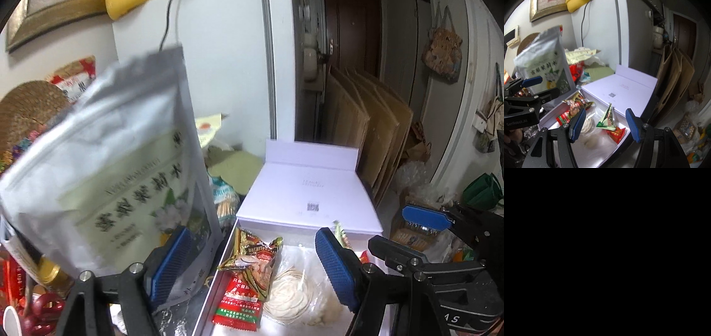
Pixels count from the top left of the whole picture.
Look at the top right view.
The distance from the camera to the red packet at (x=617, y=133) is 0.183 metres.
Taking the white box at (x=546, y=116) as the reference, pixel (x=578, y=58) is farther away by 0.156 metres.
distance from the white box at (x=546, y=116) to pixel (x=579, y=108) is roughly 0.125 metres
